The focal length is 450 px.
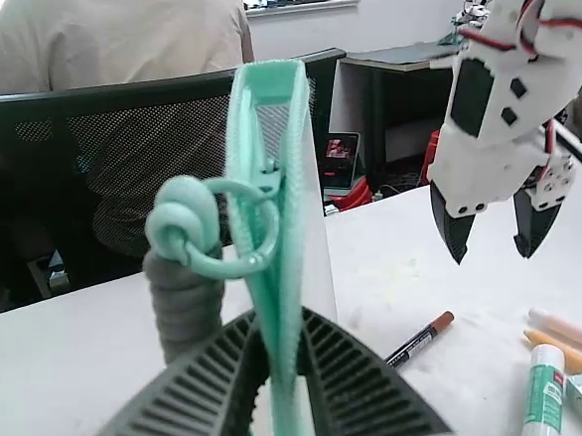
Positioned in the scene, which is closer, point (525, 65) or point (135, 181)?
point (525, 65)

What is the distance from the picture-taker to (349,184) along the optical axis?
1452 mm

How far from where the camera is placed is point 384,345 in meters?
0.337

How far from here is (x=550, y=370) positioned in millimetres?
275

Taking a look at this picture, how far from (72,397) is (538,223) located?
338mm

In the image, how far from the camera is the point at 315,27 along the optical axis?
2.131 meters

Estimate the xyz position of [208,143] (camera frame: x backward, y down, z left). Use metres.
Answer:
(-0.760, -0.125, 0.139)

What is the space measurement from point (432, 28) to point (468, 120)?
239.8 cm

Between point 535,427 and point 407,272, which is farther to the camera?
point 407,272

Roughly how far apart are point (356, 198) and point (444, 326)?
1.114 metres

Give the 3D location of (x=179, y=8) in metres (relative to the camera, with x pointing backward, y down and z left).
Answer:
(-0.767, -0.352, 0.187)

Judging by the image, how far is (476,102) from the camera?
0.219 metres

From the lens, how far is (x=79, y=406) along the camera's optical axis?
0.321 m

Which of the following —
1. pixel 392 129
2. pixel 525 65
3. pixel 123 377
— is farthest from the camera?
pixel 392 129

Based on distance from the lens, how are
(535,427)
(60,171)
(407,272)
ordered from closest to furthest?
(535,427), (407,272), (60,171)

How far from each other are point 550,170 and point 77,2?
71.3 centimetres

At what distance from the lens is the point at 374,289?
402 mm

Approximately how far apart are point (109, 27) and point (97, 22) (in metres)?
0.018

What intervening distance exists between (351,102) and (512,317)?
189.1 centimetres

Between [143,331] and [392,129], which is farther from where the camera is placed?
[392,129]

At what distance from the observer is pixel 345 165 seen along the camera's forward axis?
1499 mm

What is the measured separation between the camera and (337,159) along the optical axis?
150.6cm

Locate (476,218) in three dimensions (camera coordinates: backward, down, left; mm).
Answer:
(-493, 1, -205)
